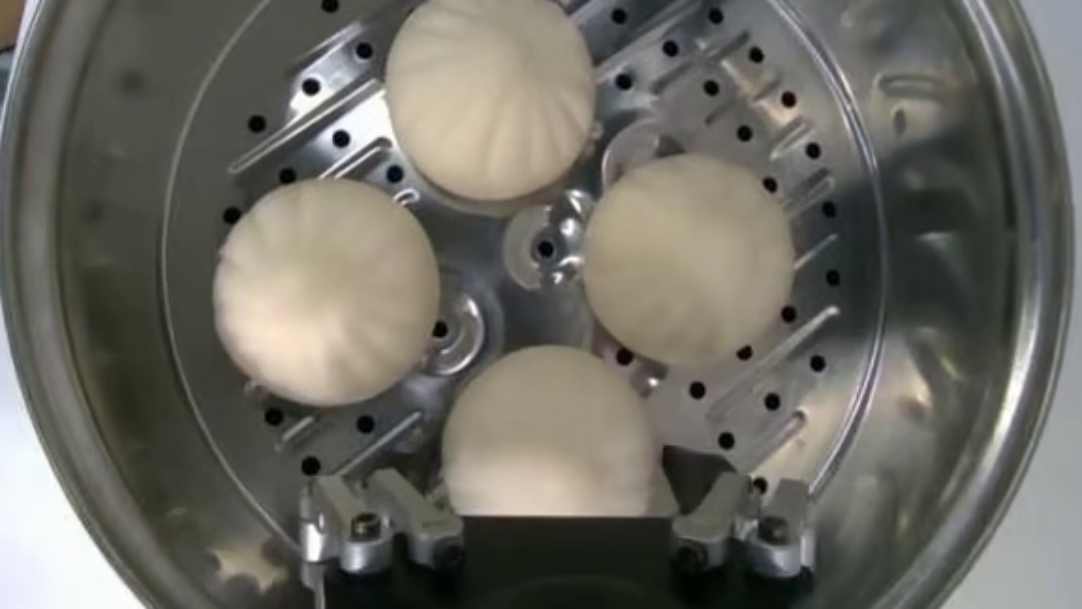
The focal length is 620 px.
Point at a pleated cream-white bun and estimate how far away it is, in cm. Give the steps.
Pixel: (327, 286)
Endpoints: (326, 181), (326, 405)
Span in the image = 405 - 181 = 224 px
Actual span ≈ 7.5 cm
Depth = focal length * actual span / span in the image = 620 * 7.5 / 224 = 20.8 cm
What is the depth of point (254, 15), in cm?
22.6
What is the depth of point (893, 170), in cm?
22.7
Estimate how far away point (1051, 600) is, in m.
0.319
